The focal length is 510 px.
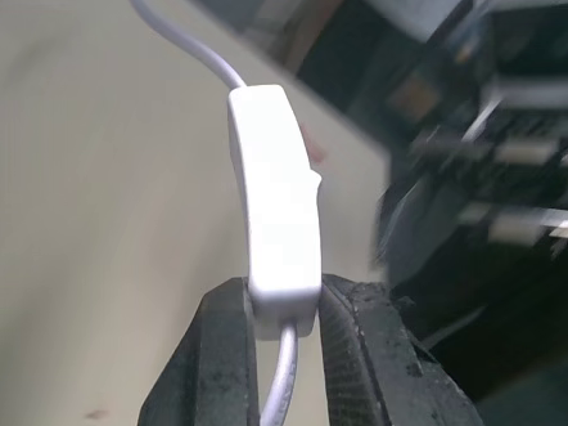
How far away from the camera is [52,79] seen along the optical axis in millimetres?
346

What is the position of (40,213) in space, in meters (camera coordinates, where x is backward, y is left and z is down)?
(-0.264, 0.131, 0.000)

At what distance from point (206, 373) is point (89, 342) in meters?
0.191

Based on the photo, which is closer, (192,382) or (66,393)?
(192,382)

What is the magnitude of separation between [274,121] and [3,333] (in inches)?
6.70

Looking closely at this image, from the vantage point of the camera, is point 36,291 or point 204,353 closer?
point 204,353

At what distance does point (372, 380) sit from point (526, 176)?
0.159 m

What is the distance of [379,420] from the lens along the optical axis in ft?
0.201

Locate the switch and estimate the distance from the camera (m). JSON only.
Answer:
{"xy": [275, 209], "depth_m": 0.101}

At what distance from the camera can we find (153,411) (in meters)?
0.062

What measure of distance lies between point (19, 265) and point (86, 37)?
0.242m

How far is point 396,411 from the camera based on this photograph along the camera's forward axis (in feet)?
0.202

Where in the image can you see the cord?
(176, 34)

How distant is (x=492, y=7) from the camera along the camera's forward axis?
0.187 m

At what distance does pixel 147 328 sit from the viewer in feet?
0.841

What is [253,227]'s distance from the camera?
9.9 cm

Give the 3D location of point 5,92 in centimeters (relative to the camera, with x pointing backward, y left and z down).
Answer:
(-31.0, 17.6, -7.7)

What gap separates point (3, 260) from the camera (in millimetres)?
232

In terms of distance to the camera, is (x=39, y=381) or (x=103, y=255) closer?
(x=39, y=381)
